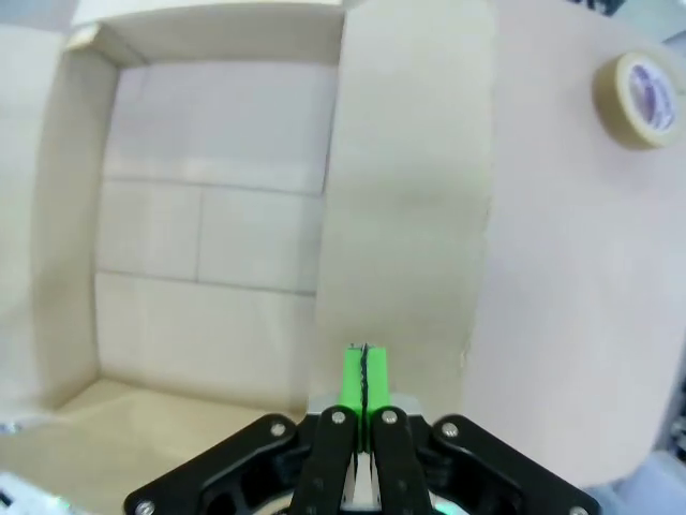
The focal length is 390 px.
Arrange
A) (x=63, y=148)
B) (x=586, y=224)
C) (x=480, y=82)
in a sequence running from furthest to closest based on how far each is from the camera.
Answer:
(x=586, y=224) → (x=63, y=148) → (x=480, y=82)

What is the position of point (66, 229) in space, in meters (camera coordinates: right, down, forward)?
(-0.262, -0.035, 0.300)

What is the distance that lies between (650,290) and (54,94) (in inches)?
25.72

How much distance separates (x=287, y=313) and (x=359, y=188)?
167 millimetres

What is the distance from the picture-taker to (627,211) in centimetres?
35.2

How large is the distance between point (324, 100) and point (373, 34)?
118 millimetres

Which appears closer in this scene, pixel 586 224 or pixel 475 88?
pixel 475 88

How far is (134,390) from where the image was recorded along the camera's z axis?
363 mm

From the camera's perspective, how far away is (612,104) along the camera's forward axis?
31.0 cm

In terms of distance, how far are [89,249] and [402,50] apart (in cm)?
34.7

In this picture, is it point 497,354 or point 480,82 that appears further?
point 497,354

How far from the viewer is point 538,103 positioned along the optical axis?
13.42 inches

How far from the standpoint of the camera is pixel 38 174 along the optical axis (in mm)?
249

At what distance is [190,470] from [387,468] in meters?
0.047

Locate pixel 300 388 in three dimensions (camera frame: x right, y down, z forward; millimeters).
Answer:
(-43, 122, 371)

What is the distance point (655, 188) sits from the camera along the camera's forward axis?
1.145 feet

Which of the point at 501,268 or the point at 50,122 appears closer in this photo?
the point at 50,122

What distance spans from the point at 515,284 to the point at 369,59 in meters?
0.254

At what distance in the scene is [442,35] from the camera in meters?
0.228

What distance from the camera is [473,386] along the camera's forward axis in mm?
372

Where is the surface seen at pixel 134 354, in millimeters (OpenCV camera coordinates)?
(-224, 94, 366)

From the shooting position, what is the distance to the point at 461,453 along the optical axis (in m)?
0.087

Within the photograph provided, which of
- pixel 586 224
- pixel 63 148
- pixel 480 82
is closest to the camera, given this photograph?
pixel 480 82
